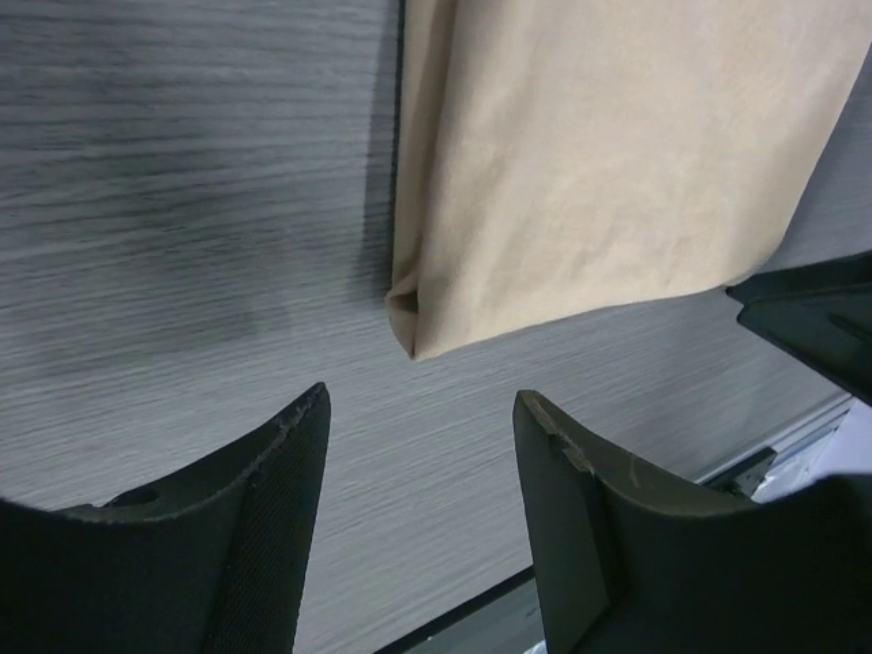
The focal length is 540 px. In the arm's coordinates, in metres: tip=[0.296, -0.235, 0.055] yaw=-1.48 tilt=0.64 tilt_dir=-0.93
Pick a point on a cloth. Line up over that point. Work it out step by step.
Cloth: at (604, 153)
Where the gripper would land: (358, 327)
Error right in the image ≈ 0.087 m
Error up in the image ≈ 0.050 m
Image right, in the arm's axes = (cos(yaw), sin(yaw)) = (cos(-1.48), sin(-1.48)) = (0.091, -0.996)
Image up, in the arm's axes = (-sin(yaw), cos(yaw)) = (0.996, 0.091)
Move = error right × image right + error up × image up = 0.087 × (0.091, -0.996) + 0.050 × (0.996, 0.091) = (0.058, -0.082) m
New position = tip + move = (0.296, -0.235) + (0.058, -0.082) = (0.354, -0.317) m
Distance to move = √(0.058² + (-0.082)²) = 0.100 m
Already lined up (within 0.02 m)? 0.100 ≥ 0.02, so no
